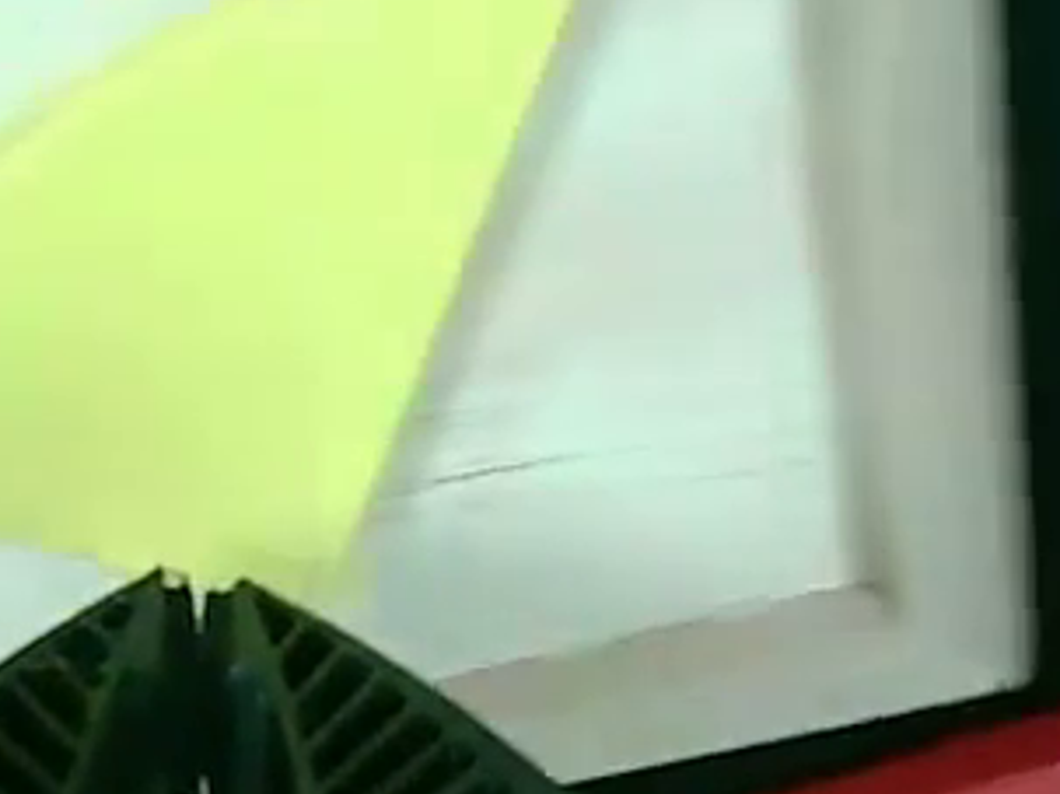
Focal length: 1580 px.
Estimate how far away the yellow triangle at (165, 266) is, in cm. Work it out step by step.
Actual span ≈ 4.8 cm
Opposite edges: (66, 96), (336, 562)
Apparent span = sqrt((336 - 66)^2 + (562 - 96)^2) = 539 px
Depth = focal length * actual span / apparent span = 1580 * 4.8 / 539 = 14.1 cm
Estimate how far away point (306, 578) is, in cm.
14.7
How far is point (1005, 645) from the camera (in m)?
0.15
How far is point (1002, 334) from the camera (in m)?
0.14
